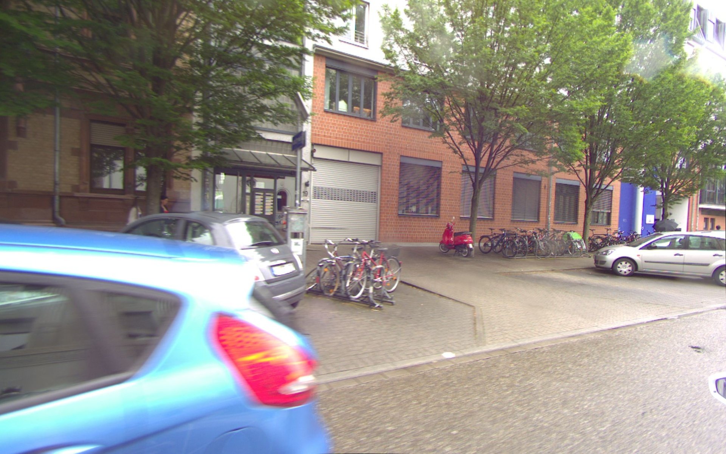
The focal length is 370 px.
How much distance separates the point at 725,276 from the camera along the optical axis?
10915mm

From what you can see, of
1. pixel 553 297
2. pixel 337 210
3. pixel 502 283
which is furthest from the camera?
pixel 337 210

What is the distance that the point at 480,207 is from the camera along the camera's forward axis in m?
18.9

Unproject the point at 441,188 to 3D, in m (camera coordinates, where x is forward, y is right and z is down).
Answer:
(17.45, 3.53, -1.85)

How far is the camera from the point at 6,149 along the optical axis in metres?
9.88

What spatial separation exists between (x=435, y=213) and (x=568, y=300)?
404 inches

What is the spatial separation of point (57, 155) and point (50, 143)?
0.33 meters

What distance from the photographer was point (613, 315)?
6.69 m

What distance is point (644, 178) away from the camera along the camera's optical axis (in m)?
19.7

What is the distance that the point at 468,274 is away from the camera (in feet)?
32.4

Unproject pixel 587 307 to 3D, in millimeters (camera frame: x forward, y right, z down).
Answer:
(7191, 4273, 1431)

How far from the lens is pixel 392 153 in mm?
16054

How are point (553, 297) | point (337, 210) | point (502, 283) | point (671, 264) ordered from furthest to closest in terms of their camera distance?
point (337, 210)
point (671, 264)
point (502, 283)
point (553, 297)

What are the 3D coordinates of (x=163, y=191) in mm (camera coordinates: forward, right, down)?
(11800, -6413, -1171)

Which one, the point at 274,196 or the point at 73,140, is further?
the point at 274,196

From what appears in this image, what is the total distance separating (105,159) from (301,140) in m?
13.6

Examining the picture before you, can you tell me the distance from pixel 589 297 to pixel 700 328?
6.85ft

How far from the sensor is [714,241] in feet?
38.9

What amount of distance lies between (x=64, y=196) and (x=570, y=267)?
16.0 metres

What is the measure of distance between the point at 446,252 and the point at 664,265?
21.8 feet

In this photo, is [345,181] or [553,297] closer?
[553,297]

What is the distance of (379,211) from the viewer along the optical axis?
1582cm

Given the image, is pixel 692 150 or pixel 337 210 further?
pixel 692 150
